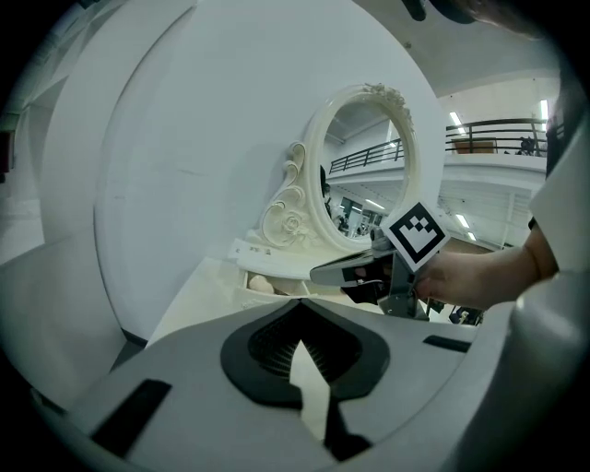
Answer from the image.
Say the depth of pixel (219, 122). In inches, please.
about 12.3 inches

Of pixel (261, 176) and pixel (346, 246), which sits deeper in the scene?
pixel (346, 246)

Pixel (289, 135) is how far from the camera, in inches?
about 14.4 inches

Range to pixel (359, 254), in inches?
about 8.2 inches

